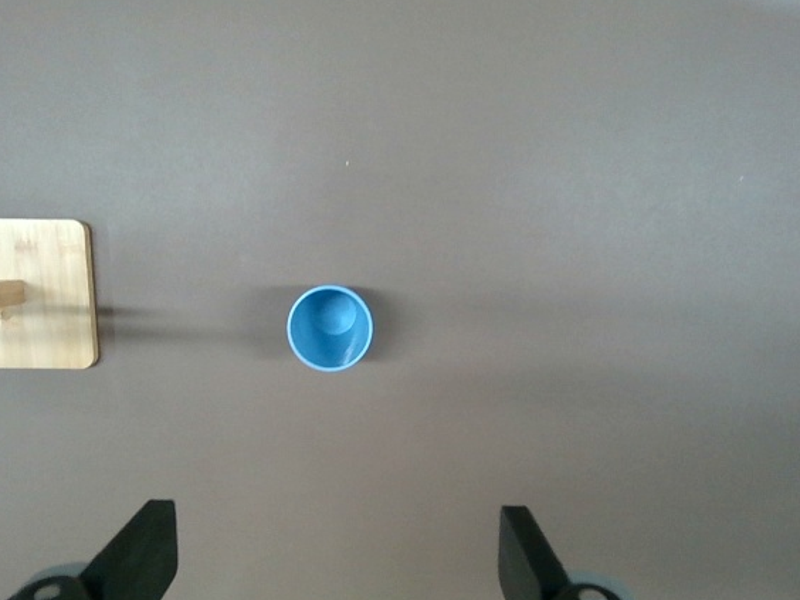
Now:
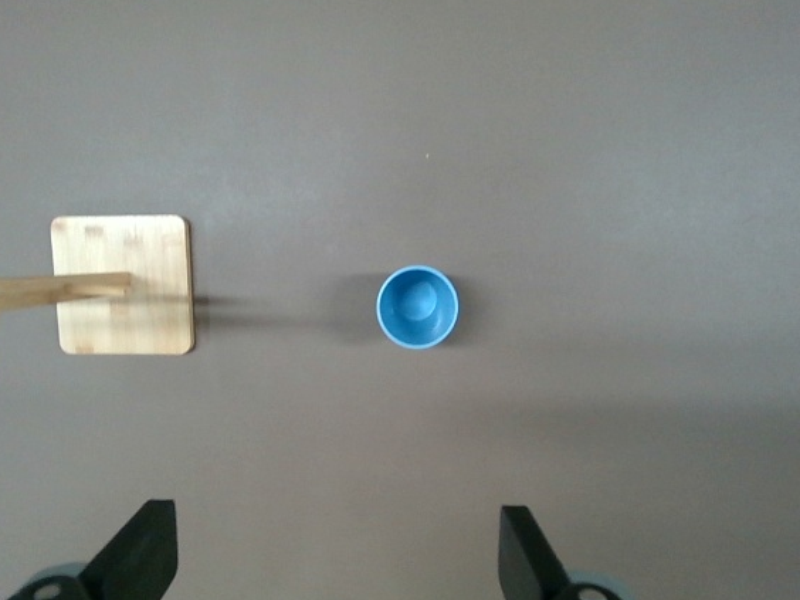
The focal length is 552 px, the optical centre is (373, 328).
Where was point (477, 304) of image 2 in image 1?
[397, 319]
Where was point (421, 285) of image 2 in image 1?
[340, 299]
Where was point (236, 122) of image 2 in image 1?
[140, 120]
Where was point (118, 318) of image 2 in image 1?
[11, 330]
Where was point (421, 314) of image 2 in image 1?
[341, 328]
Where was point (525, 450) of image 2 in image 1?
[445, 464]
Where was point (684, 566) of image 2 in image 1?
[596, 572]
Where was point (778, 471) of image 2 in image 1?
[684, 480]
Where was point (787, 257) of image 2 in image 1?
[700, 275]
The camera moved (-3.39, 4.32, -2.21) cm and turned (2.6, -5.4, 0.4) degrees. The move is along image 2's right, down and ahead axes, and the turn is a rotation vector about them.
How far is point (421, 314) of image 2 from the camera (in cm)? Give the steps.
Match in image 1: (341, 328)
Lens distortion: small
With the camera's turn undone = (341, 328) rotated by (-2.6, 5.4, -0.4) degrees = (393, 353)
Parallax in y = 353 - 314 = 39 px
Pixels from centre = 353 - 328 = 25 px
Depth = (focal length · move down - pixels from centre · move ahead) / parallax = (552 · 4.32 - 25 · (-2.21)) / 39 = (2384.64 - (-55.25)) / 39 = 2439.89 / 39 = 62.6 cm
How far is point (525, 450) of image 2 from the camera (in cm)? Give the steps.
Match in image 1: (445, 464)
Lens distortion: small
With the camera's turn undone = (445, 464) rotated by (-2.6, 5.4, -0.4) degrees = (501, 493)
Parallax in y = 493 - 450 = 43 px
Pixels from centre = 493 - 328 = 165 px
Depth = (focal length · move down - pixels from centre · move ahead) / parallax = (552 · 4.32 - 165 · (-2.21)) / 43 = (2384.64 - (-364.65)) / 43 = 2749.29 / 43 = 63.9 cm
